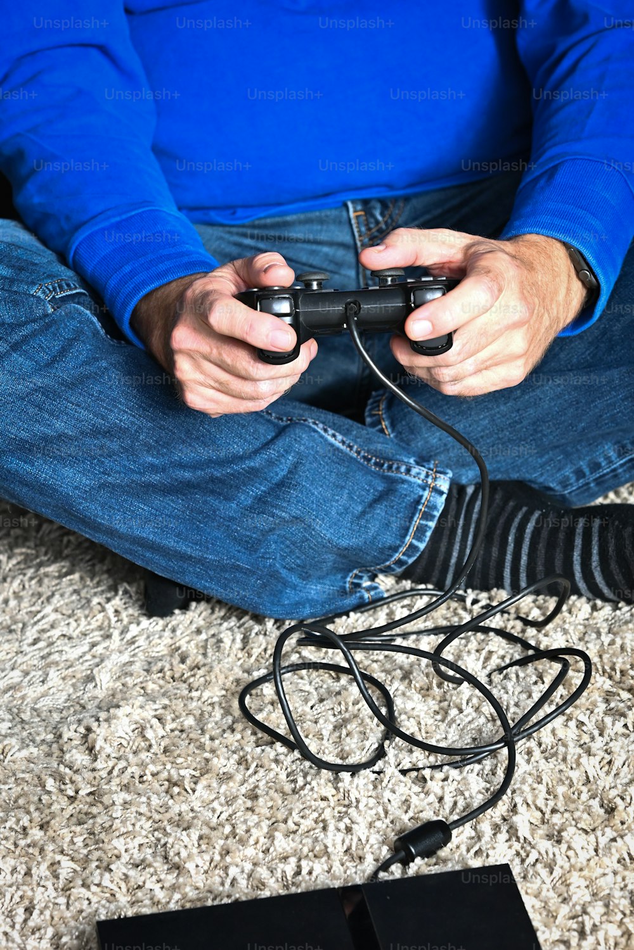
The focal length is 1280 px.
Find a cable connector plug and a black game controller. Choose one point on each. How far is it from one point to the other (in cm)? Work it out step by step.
Cable connector plug: at (423, 840), depth ~ 84.5 cm
Black game controller: at (348, 303), depth ~ 85.0 cm
Difference across the image ~ 35.9 cm
Depth difference = 85.0 - 84.5 = 0.5 cm
Distance = sqrt(difference across the image**2 + depth difference**2) = sqrt(35.9**2 + 0.5**2) = 35.9 cm
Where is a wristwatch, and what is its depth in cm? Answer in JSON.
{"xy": [584, 273], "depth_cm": 98.8}
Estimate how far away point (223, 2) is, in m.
1.128
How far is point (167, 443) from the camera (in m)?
1.012
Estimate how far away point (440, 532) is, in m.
1.101
